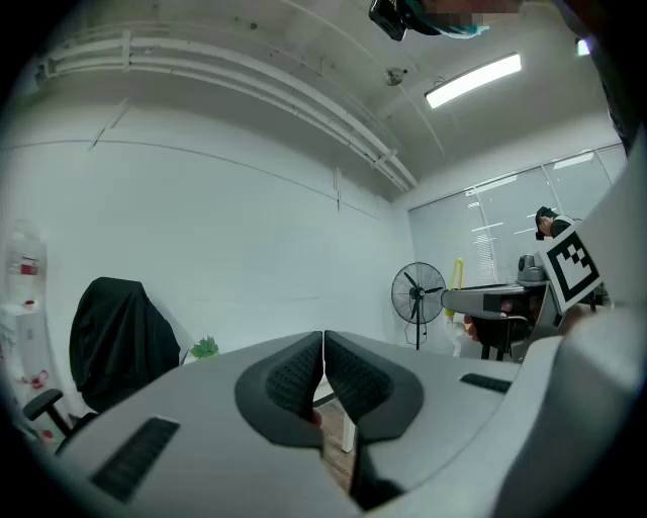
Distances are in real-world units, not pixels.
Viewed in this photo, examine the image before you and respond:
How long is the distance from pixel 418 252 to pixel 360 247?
3.769 ft

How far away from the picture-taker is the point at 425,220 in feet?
7.368

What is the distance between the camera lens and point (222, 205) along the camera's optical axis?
39.60 inches

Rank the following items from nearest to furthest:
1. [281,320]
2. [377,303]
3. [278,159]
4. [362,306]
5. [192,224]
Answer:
[192,224] → [281,320] → [278,159] → [362,306] → [377,303]

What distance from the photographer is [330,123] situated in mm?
1327

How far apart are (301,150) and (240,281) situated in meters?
1.614

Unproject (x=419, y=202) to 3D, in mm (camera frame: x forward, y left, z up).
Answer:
(2336, -1679, 965)

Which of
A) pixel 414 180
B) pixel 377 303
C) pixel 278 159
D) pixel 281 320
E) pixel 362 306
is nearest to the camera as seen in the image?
pixel 281 320

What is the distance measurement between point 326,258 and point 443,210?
2.097 meters

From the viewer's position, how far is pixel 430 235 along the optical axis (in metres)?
2.164

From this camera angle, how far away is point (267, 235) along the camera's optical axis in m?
1.197

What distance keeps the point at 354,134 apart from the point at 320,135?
0.641 metres

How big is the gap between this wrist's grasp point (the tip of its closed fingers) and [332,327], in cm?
146.4

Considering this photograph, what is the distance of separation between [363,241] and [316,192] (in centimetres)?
86.2

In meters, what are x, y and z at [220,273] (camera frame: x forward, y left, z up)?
(0.936, 0.700, -0.108)

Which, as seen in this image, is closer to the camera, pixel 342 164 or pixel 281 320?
pixel 281 320

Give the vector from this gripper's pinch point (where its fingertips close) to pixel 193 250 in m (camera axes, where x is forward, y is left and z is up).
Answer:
(0.735, 0.872, 0.104)

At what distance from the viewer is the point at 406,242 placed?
243.0 cm

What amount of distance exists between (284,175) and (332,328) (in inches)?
62.53

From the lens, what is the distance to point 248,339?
959 millimetres

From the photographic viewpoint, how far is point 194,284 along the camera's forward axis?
818mm

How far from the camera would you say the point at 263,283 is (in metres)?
1.111

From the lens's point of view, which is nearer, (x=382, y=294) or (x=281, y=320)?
(x=281, y=320)

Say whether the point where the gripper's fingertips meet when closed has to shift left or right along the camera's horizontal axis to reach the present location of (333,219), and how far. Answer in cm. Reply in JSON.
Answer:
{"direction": "right", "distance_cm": 10.7}

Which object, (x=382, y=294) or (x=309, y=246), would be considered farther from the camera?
(x=382, y=294)

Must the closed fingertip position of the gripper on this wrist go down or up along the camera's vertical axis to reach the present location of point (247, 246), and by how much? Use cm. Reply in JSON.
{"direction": "up", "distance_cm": 14.1}

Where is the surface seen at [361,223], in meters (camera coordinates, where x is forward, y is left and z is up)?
(2.021, -0.524, 0.476)
